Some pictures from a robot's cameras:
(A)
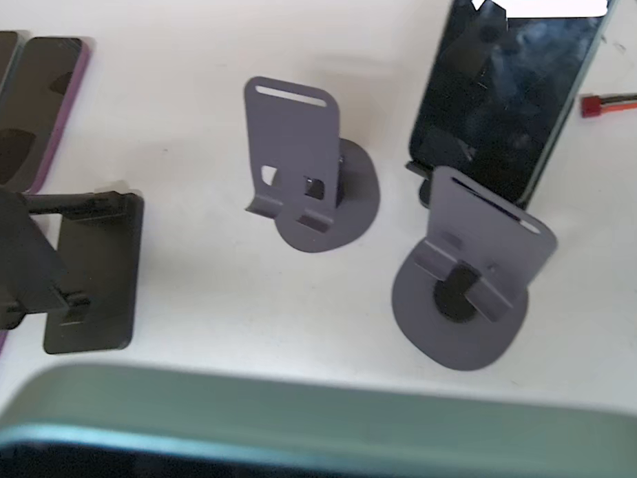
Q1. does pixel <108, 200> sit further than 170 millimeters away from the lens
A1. Yes

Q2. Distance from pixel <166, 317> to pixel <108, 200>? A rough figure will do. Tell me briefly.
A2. Just about 99 millimeters.

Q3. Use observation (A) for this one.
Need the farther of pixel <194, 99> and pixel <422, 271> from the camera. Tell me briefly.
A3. The farther one is pixel <194, 99>.

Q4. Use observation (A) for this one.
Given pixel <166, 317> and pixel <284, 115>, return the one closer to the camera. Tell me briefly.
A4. It looks like pixel <284, 115> is nearer.

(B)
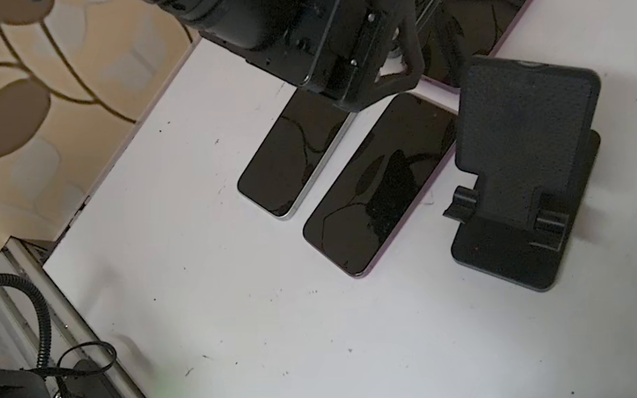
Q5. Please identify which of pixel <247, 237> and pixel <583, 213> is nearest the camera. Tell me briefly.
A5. Pixel <583, 213>.

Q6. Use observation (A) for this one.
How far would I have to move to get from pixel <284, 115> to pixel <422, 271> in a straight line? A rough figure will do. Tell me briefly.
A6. About 138 millimeters.

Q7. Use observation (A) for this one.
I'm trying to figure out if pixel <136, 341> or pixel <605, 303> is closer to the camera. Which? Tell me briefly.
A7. Pixel <605, 303> is closer to the camera.

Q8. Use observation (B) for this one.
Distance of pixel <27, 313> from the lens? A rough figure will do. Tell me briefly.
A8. Around 492 millimeters.

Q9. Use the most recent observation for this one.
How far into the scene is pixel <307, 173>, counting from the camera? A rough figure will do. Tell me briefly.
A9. 416 millimeters from the camera.

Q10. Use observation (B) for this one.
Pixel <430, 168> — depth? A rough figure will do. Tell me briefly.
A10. Looks like 374 millimeters.

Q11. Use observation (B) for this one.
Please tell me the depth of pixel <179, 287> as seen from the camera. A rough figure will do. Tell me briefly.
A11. Estimated at 430 millimeters.

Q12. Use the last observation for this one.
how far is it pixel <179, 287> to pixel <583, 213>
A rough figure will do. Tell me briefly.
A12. 335 millimeters

